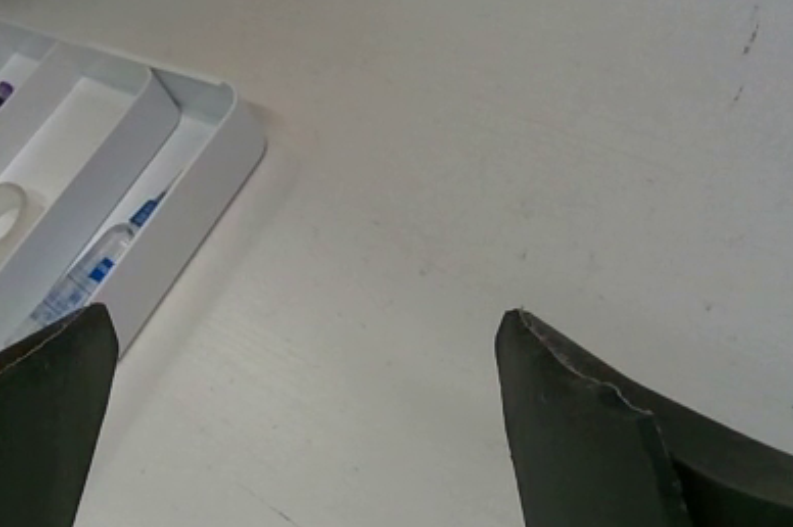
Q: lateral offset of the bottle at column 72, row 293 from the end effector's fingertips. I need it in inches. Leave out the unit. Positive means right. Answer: -5.3
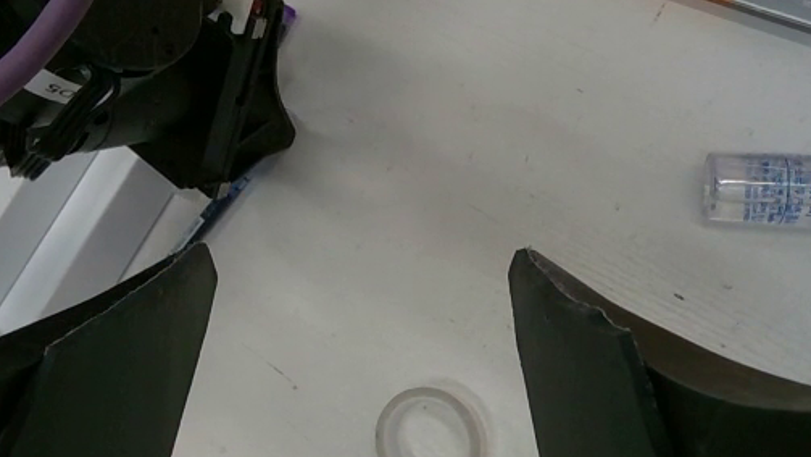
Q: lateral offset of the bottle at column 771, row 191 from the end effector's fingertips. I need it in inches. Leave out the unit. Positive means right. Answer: 6.9
